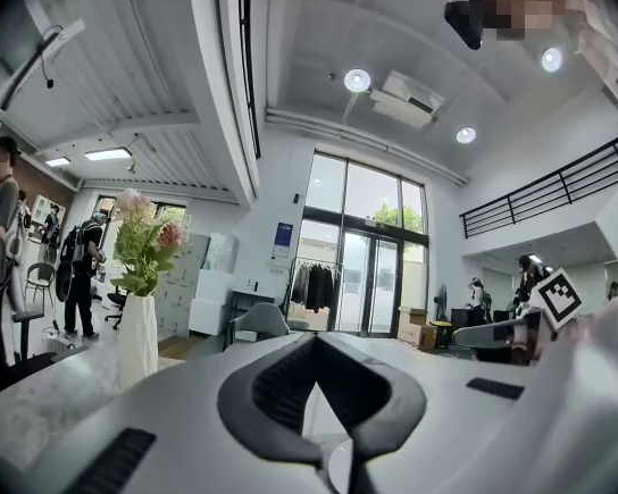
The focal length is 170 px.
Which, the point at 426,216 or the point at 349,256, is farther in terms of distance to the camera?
the point at 426,216

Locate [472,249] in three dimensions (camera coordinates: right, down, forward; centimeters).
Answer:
(456.7, 3.8, 372.7)

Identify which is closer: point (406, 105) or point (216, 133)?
point (216, 133)

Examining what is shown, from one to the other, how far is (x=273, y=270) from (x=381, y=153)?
13.268 ft

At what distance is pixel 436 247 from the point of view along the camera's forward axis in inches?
150.78

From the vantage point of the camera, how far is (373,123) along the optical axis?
13.108 feet

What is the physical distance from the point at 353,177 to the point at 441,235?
111.43 inches

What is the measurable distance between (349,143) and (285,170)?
1.88 metres

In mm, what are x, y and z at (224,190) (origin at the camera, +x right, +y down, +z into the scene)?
(-1705, -1150, 3200)

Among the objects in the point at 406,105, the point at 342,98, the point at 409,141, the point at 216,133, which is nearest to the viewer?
the point at 216,133

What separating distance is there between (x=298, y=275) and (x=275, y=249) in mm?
644

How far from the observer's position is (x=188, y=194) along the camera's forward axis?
3.07 meters

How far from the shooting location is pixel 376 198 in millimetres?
4157

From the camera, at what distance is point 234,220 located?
10.369 feet

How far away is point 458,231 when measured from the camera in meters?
4.11

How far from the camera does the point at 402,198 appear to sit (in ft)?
14.13

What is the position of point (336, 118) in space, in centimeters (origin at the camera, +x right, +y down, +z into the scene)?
(70.9, -337.2, 388.7)

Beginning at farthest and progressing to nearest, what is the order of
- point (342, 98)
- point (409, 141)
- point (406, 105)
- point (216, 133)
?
point (409, 141) → point (342, 98) → point (406, 105) → point (216, 133)

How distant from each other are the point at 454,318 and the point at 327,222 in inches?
149.14

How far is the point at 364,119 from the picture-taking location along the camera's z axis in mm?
3925

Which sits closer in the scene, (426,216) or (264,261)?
(264,261)

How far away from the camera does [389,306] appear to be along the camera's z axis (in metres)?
3.60

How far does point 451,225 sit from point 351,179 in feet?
10.55
